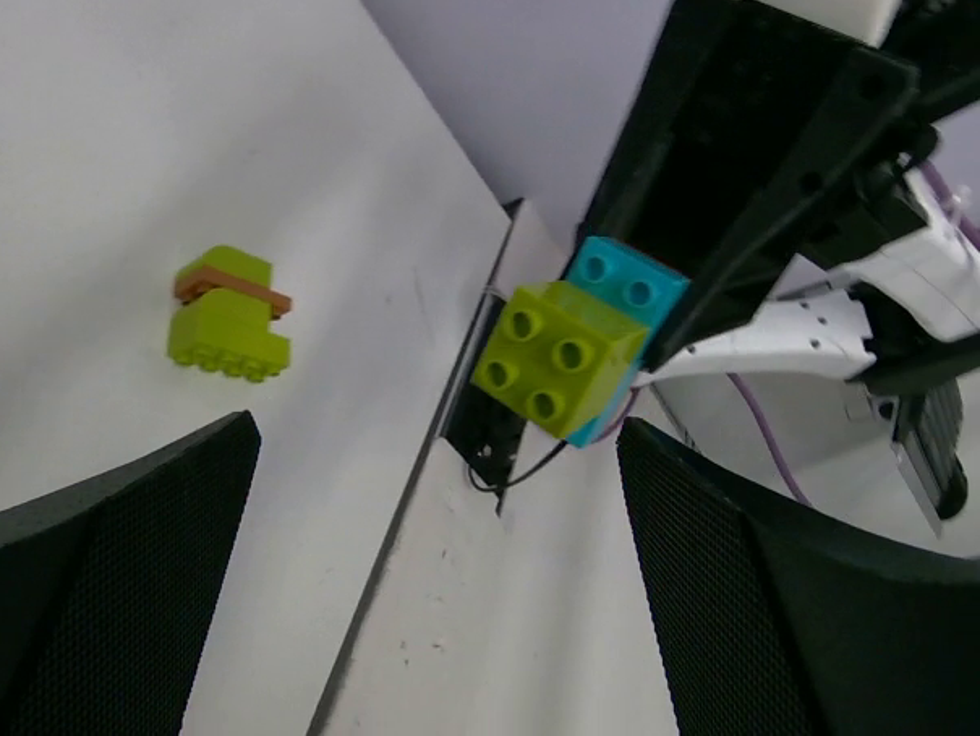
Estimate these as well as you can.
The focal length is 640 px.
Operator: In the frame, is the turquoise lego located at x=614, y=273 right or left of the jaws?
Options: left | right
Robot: right
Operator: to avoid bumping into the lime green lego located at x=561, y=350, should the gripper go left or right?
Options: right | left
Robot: left
